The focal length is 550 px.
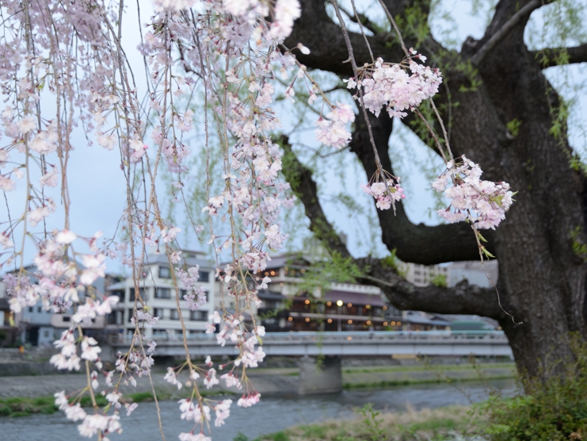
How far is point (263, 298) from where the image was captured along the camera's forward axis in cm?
2730

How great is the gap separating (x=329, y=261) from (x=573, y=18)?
3.09 metres

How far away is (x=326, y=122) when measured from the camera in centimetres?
166

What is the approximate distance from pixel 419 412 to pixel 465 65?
11010mm

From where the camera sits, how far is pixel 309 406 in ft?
55.8

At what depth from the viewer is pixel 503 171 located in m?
4.81

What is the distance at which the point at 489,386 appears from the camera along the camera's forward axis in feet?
14.6

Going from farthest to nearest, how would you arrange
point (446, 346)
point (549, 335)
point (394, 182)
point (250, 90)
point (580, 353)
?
point (446, 346)
point (549, 335)
point (580, 353)
point (394, 182)
point (250, 90)

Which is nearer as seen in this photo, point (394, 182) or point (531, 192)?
point (394, 182)

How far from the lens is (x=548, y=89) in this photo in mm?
5405

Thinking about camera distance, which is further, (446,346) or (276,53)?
(446,346)

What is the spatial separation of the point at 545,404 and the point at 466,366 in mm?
26939

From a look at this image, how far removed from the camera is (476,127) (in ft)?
15.9

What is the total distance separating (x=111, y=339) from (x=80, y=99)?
19.4 meters

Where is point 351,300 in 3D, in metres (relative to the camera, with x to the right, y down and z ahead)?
(3.93, 5.41, 37.06)

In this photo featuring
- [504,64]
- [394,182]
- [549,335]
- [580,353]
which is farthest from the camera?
[504,64]

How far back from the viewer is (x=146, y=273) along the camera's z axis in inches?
79.9

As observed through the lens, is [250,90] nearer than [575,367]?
Yes

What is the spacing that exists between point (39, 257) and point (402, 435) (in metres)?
8.27

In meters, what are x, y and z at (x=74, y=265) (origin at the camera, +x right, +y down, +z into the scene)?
(-0.50, 0.10, 1.24)

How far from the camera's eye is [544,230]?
5124 millimetres

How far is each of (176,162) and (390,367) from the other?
28222 mm

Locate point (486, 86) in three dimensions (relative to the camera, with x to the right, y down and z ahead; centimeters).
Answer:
(202, -141, 572)
